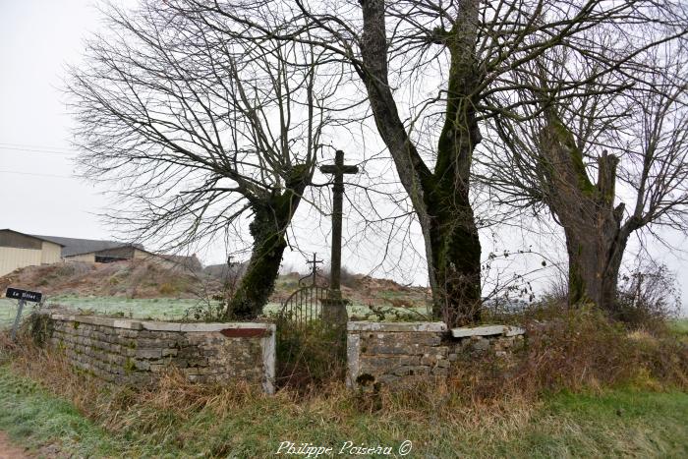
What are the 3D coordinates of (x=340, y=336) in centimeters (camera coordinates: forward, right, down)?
(748, -5, 144)

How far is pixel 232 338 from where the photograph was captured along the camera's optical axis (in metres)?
7.14

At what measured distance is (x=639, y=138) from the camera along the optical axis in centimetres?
1340

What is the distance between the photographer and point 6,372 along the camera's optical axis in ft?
31.3

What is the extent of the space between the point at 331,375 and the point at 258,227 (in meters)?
3.40

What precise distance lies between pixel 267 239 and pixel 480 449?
4555 mm

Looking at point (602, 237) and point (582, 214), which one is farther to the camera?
point (602, 237)

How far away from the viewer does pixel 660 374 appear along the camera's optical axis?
966 centimetres

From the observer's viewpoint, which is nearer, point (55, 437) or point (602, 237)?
point (55, 437)

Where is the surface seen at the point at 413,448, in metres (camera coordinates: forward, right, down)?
(5.96, 0.74, 2.35)

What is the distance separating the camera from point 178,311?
14.3 meters

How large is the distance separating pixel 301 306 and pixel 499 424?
10.1 feet

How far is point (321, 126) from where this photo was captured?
31.5ft

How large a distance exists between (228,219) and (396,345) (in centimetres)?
389

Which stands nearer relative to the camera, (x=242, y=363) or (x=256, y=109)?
(x=242, y=363)

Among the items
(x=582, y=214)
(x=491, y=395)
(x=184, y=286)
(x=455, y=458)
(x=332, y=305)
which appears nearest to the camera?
(x=455, y=458)

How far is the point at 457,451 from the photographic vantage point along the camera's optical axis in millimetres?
5895

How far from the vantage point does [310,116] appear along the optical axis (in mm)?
9633

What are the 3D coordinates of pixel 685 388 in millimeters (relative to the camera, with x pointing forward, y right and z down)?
(9578, 5886, 2744)

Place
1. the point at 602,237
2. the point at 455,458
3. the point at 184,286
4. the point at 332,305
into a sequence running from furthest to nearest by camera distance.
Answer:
the point at 184,286 > the point at 602,237 > the point at 332,305 > the point at 455,458

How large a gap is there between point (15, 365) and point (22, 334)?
1156 millimetres

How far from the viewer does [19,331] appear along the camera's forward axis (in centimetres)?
1123

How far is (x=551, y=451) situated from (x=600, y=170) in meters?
10.6
